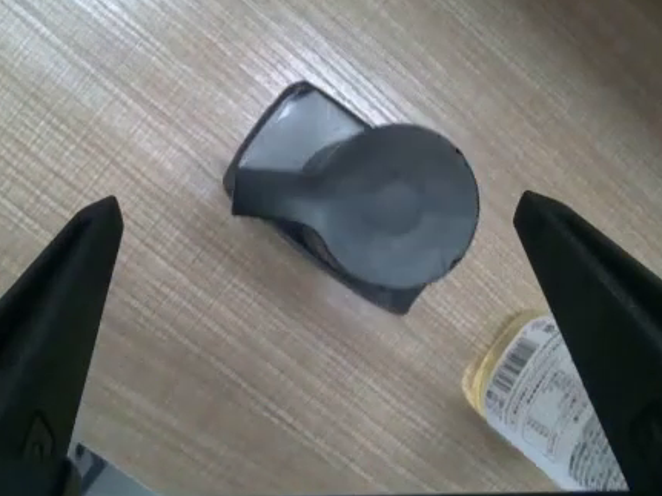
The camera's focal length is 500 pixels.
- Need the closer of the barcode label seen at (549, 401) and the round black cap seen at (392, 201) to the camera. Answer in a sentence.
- Of the barcode label seen at (549, 401) and the round black cap seen at (392, 201), the one in front from the camera's view is the round black cap.
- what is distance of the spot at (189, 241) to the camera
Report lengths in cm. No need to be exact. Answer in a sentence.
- The spot at (189, 241) has a depth from the camera of 22 centimetres.
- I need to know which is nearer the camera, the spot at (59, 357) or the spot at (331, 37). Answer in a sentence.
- Comparing the spot at (59, 357) with the spot at (331, 37), the nearer to the camera is the spot at (59, 357).
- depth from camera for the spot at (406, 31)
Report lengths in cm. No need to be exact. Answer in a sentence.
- The spot at (406, 31) is at a depth of 23 centimetres.
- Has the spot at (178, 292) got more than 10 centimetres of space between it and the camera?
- yes
